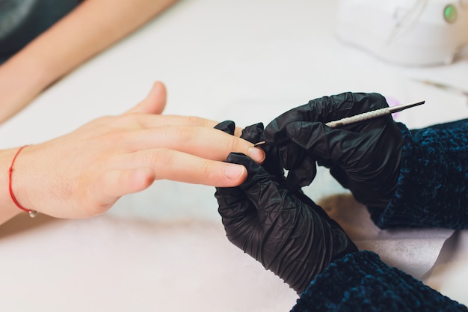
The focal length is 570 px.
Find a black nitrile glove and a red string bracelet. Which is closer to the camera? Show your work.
Black nitrile glove: at (279, 223), depth ≈ 36.8 cm
Red string bracelet: at (10, 189), depth ≈ 42.3 cm
Comparison: 36.8 < 42.3
Closer: black nitrile glove
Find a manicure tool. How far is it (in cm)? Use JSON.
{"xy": [365, 116], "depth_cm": 37.1}
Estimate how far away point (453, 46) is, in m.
0.530
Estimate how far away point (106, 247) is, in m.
0.422
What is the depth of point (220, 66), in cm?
55.9
